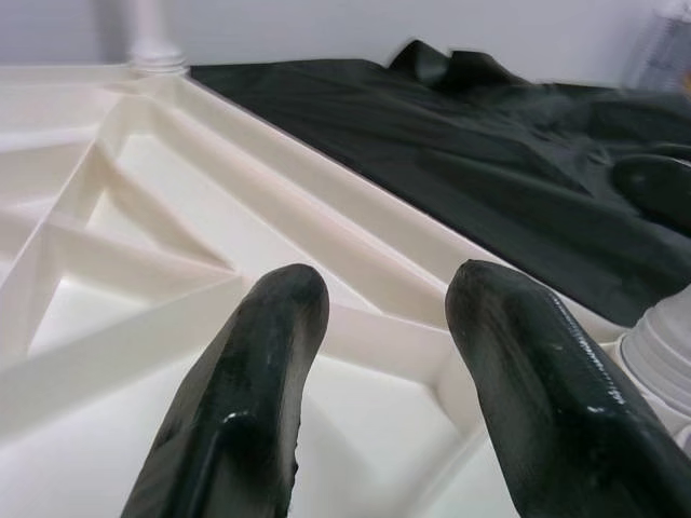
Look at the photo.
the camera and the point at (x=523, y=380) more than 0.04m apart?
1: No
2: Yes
2
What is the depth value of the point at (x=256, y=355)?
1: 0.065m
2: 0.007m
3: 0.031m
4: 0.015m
1
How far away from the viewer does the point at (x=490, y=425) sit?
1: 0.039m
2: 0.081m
2
